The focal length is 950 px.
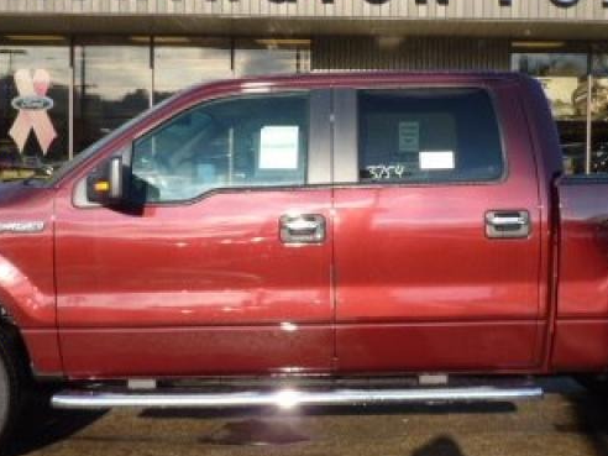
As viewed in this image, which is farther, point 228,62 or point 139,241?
point 228,62

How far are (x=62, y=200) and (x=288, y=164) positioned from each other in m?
1.07

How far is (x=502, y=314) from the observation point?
4.48 m

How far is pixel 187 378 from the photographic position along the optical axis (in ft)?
15.2

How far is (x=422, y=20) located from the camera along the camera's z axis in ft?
50.2

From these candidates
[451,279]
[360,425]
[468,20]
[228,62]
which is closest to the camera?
[451,279]

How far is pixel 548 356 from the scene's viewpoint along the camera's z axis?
4.55m

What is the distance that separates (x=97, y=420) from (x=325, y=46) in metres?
13.0

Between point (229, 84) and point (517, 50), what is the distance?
546 inches

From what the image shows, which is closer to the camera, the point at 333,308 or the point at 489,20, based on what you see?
the point at 333,308

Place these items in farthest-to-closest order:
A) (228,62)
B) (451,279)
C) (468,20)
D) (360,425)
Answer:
(228,62) > (468,20) > (360,425) > (451,279)

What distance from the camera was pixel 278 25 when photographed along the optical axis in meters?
16.4

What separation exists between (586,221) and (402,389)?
1.18 meters

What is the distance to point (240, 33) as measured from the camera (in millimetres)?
17642

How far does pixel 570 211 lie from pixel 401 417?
1.82 m

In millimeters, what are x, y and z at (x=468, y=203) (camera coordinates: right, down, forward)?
(784, -117, 4479)

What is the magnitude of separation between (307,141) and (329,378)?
1155 millimetres

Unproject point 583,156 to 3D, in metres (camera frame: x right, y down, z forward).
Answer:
(5.35, -1.37, 17.87)

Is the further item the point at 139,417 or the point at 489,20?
the point at 489,20

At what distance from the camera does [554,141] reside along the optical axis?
4625 millimetres

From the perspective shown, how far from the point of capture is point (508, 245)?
4456mm

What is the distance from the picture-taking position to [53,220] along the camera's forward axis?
454 cm

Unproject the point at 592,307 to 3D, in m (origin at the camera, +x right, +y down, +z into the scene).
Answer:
(1.37, 0.38, 4.46)
